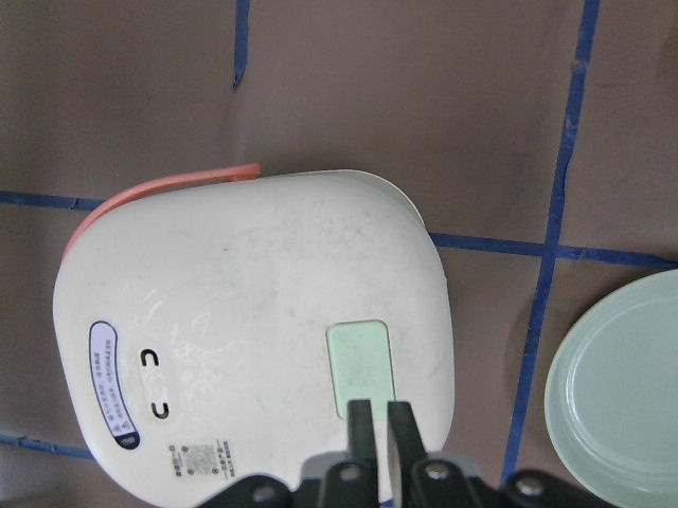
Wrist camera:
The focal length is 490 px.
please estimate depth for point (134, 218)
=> Point (134, 218) appears at a camera distance of 21.5 cm.
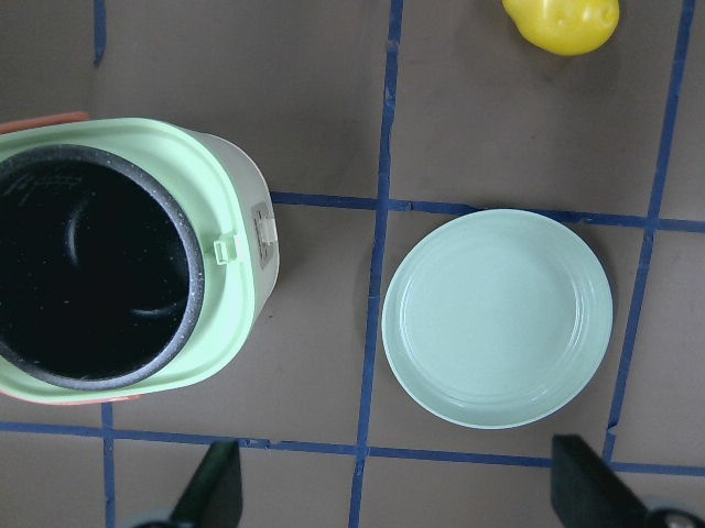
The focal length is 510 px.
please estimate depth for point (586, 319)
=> Point (586, 319) appears at a camera distance of 45.7 cm.
